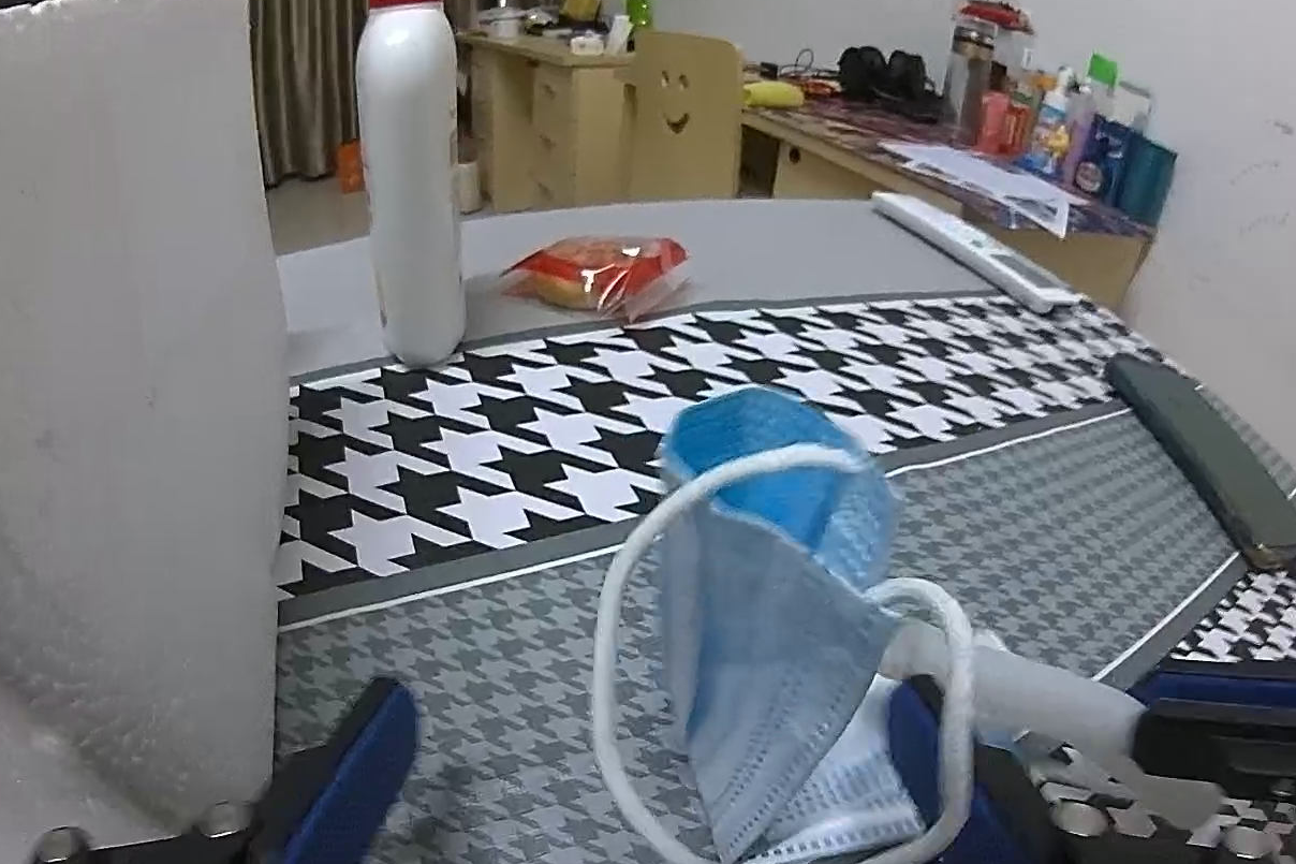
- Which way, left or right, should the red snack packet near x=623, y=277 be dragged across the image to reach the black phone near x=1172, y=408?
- Right
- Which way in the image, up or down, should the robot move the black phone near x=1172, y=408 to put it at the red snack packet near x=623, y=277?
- Up
